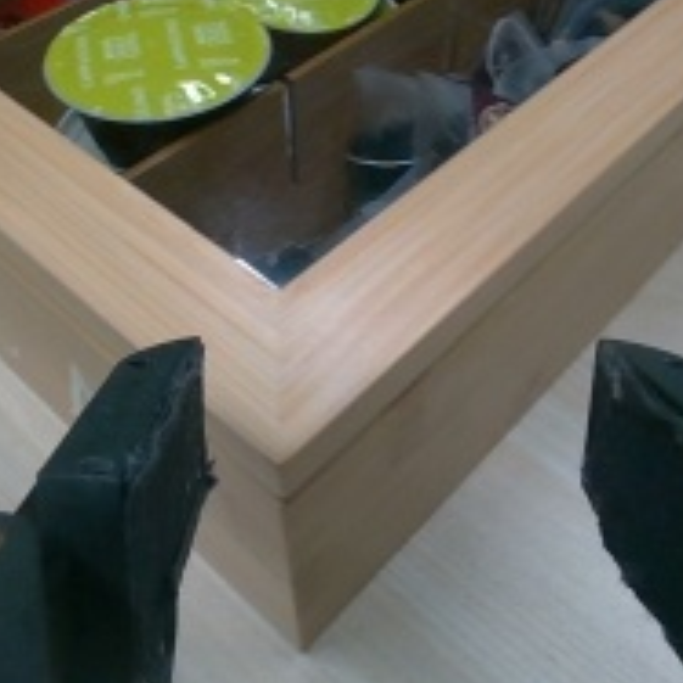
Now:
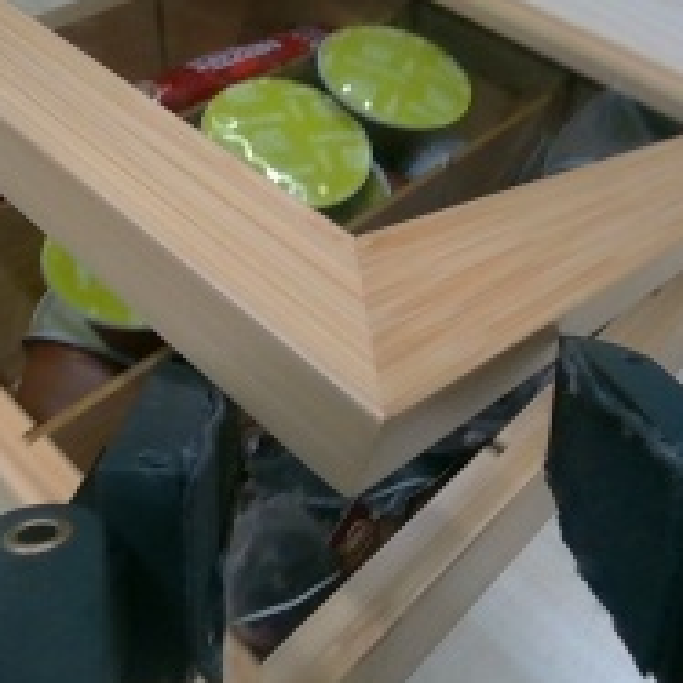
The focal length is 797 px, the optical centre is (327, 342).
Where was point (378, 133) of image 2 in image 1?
out of view
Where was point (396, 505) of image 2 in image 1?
hidden
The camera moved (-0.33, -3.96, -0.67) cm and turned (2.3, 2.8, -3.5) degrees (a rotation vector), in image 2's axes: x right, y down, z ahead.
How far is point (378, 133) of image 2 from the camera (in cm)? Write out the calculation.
Match in image 1: out of view, so can't triangulate
Depth by eye ≈ 25.6 cm
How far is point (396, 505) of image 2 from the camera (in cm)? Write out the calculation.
Match in image 1: hidden, so can't triangulate
Depth by eye ≈ 18.9 cm
